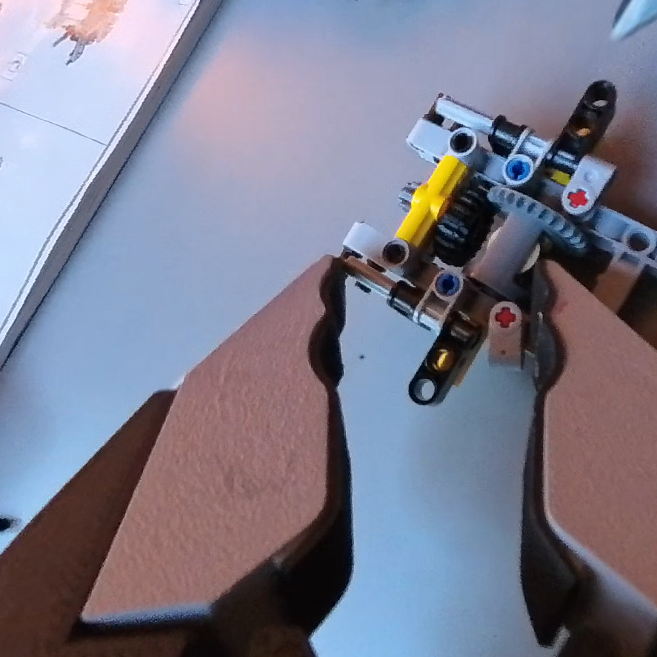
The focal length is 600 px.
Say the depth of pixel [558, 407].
3.3 inches
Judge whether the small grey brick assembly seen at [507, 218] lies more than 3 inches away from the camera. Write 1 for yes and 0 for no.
1
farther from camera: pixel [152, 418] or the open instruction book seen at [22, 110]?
The open instruction book seen at [22, 110]
